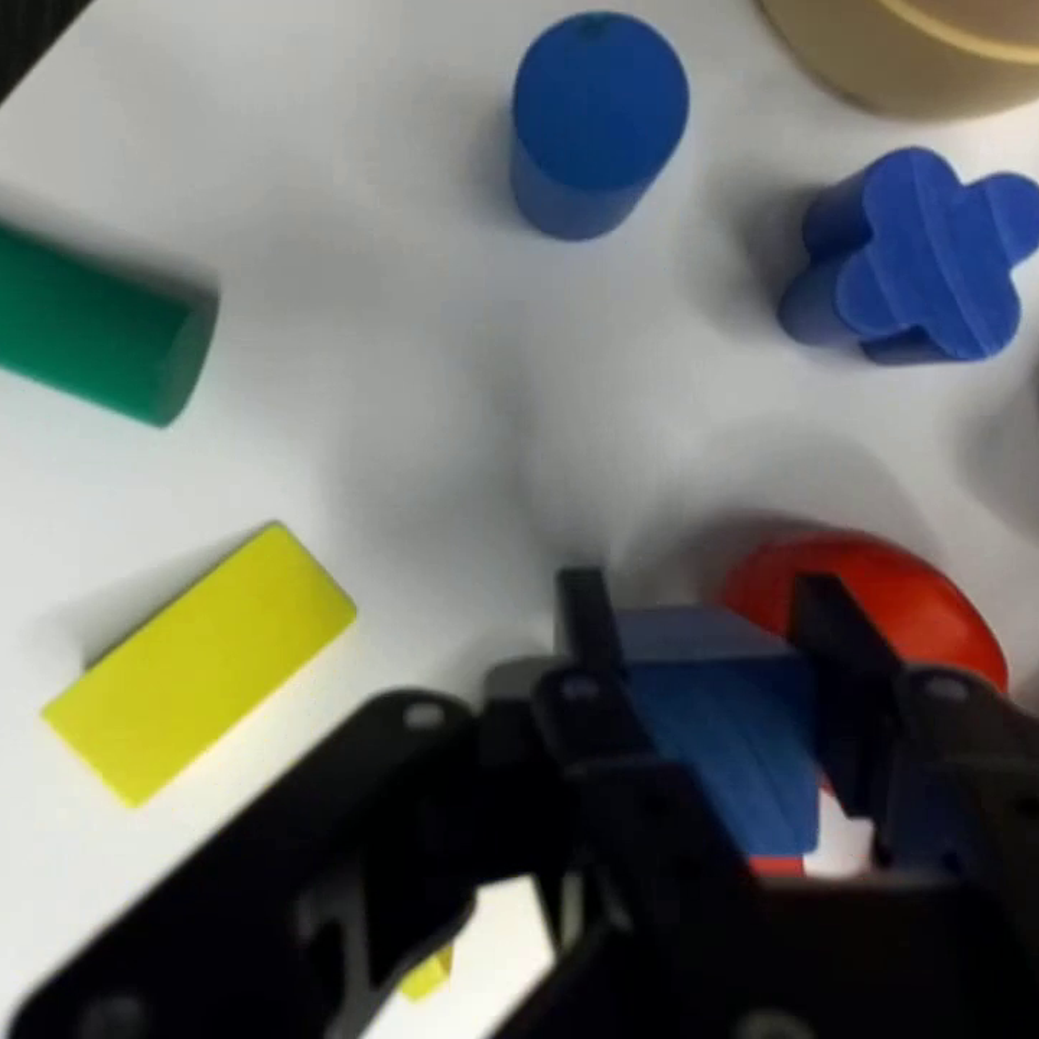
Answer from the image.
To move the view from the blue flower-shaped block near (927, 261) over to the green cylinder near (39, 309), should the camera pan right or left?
left

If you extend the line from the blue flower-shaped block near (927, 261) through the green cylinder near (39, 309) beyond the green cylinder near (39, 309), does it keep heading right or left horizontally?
left

